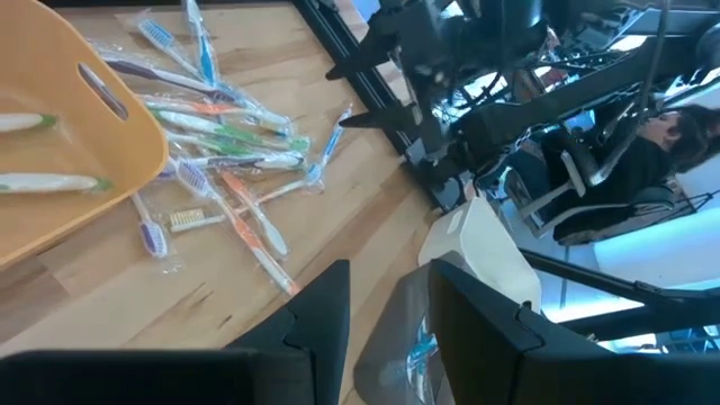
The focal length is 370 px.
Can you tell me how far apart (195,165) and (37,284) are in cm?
14.2

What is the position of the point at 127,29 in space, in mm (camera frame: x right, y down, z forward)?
(-231, -174, 355)

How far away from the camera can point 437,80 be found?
1.056ft

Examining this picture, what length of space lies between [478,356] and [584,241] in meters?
2.439

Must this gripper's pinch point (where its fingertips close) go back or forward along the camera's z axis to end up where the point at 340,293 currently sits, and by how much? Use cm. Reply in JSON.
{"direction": "back", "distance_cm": 2.8}

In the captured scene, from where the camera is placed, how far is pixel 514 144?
1.717 feet

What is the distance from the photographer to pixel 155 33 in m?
0.363

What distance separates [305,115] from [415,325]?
30.1 cm

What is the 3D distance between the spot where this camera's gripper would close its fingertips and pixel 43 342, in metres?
0.250

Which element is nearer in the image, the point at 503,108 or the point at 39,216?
the point at 39,216

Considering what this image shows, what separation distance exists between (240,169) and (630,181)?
2.085m

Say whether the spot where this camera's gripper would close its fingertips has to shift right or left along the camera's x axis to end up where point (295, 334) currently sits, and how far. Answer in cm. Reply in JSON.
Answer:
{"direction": "left", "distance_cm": 2.1}

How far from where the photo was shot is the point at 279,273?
1.188 feet

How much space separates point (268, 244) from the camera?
1.203 ft

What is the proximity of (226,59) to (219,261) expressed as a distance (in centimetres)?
25.1

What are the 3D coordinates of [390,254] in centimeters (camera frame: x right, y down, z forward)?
(3.8, 6.6, 49.3)

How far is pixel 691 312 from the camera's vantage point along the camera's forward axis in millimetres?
509

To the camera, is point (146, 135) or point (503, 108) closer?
point (146, 135)

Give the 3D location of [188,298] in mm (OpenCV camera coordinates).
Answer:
(-142, 76, 296)

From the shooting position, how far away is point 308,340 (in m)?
0.060

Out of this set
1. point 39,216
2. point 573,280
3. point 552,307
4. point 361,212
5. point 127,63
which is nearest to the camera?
point 39,216

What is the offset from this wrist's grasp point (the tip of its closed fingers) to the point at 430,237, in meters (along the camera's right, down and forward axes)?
(0.093, 0.029, 0.444)

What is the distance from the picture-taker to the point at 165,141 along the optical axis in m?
0.253

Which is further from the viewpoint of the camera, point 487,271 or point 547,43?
point 487,271

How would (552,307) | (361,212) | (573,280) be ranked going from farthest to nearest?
(552,307)
(573,280)
(361,212)

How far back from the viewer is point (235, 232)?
13.68 inches

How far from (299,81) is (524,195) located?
6.556 feet
